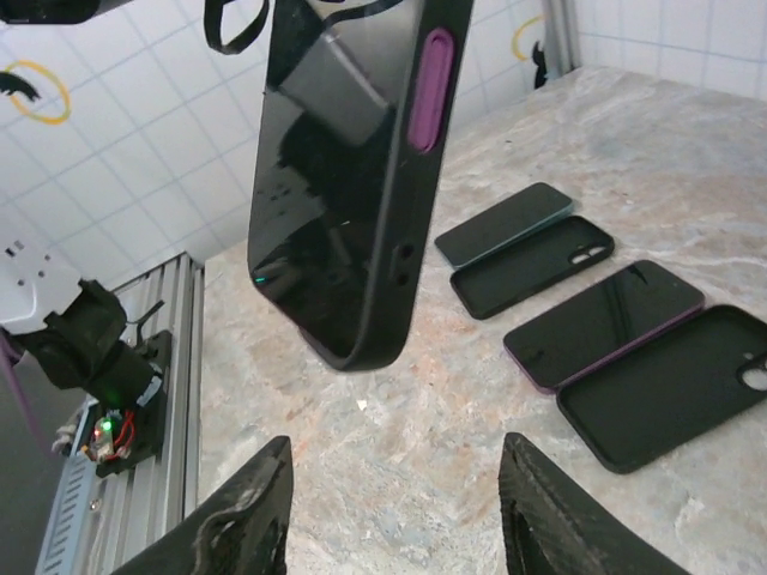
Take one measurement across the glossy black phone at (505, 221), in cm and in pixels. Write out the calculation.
Real size ~ 14.4 cm
Opposite edges: (443, 253), (562, 193)
Apparent size = sqrt((562 - 443)**2 + (253 - 193)**2) = 133 px
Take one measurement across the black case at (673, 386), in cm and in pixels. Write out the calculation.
Real size ~ 7.4 cm
Opposite edges: (649, 341), (700, 434)
Apparent size = sqrt((700 - 649)**2 + (434 - 341)**2) = 106 px
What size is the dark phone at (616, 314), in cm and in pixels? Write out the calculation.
Real size ~ 14.6 cm
Opposite edges: (521, 368), (679, 279)
Apparent size = sqrt((679 - 521)**2 + (368 - 279)**2) = 181 px
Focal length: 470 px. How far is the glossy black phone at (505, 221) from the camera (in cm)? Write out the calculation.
Depth = focal length * real size / apparent size = 470 * 14.4 / 133 = 50.9 cm
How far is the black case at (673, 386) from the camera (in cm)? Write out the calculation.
Depth = focal length * real size / apparent size = 470 * 7.4 / 106 = 32.8 cm
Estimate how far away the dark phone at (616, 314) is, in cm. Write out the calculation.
Depth = focal length * real size / apparent size = 470 * 14.6 / 181 = 37.9 cm
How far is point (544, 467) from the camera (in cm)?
7.6
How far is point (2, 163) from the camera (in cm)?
64.2
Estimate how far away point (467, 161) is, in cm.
66.5
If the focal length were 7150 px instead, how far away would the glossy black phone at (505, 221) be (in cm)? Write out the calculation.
Depth = focal length * real size / apparent size = 7150 * 14.4 / 133 = 774.1 cm
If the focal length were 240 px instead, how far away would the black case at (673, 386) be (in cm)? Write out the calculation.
Depth = focal length * real size / apparent size = 240 * 7.4 / 106 = 16.8 cm
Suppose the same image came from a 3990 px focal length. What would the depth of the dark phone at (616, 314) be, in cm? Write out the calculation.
Depth = focal length * real size / apparent size = 3990 * 14.6 / 181 = 321.8 cm
